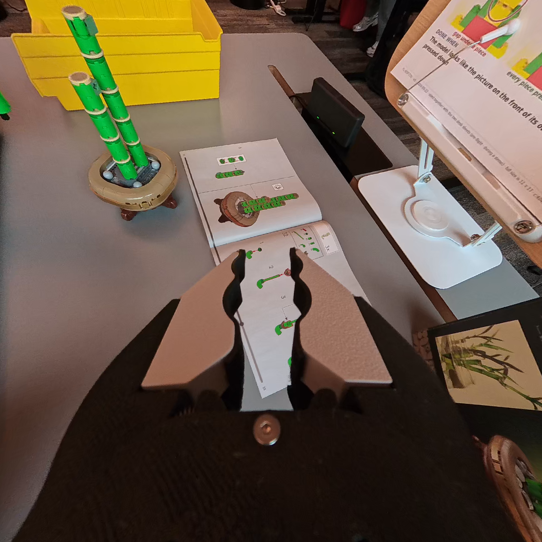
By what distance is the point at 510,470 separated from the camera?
177 mm

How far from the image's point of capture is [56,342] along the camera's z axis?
23.9 cm

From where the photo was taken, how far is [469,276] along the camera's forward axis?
34.0 centimetres

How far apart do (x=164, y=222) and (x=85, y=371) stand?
19.5 centimetres

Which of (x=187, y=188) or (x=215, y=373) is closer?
(x=215, y=373)

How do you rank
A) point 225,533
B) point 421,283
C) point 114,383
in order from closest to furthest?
point 225,533
point 114,383
point 421,283

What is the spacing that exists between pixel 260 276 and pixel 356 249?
0.502 ft

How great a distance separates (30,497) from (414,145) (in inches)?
88.95

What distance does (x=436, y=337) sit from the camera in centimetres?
25.5

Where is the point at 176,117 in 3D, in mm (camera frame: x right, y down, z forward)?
(-174, -280, 416)

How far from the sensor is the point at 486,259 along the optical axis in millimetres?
359

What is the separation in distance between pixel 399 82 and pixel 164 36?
34.6 centimetres

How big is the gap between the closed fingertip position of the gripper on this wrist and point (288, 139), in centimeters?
36.6

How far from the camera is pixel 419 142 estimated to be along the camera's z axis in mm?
1708

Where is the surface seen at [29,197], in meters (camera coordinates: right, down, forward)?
(-0.327, -0.099, 0.307)

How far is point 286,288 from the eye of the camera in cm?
29.8

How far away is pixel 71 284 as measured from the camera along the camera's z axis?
0.873 feet

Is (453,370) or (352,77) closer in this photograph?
(453,370)

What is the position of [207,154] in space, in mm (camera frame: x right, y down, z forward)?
(-107, -197, 385)

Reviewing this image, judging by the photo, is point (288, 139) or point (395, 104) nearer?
point (395, 104)

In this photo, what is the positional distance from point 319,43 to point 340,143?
265.9 centimetres

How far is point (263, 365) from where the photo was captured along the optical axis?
25.5 centimetres

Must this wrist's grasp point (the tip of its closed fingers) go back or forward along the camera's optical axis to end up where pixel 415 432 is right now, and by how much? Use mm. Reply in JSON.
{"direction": "back", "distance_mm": 100}

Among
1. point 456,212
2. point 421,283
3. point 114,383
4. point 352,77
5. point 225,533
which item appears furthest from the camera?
point 352,77

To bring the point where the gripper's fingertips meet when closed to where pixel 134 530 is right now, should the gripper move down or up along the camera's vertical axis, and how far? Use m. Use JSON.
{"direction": "down", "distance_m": 0.056}

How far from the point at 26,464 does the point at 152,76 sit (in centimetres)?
52.9

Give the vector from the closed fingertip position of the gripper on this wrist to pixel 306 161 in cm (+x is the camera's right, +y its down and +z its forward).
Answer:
(6.6, -18.5, 25.7)
